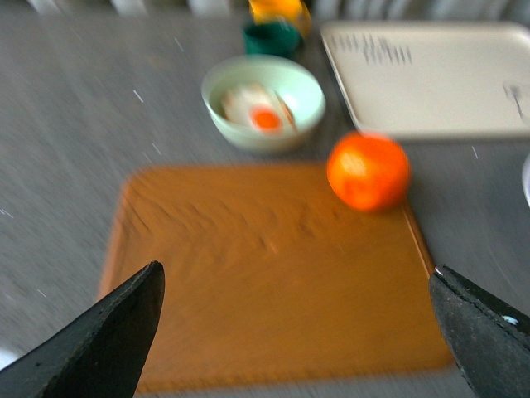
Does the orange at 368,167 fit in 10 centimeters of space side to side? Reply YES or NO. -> YES
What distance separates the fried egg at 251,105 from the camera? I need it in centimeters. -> 38.6 centimeters
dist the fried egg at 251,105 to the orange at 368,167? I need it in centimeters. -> 16.8 centimeters
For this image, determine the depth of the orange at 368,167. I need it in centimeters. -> 28.6 centimeters
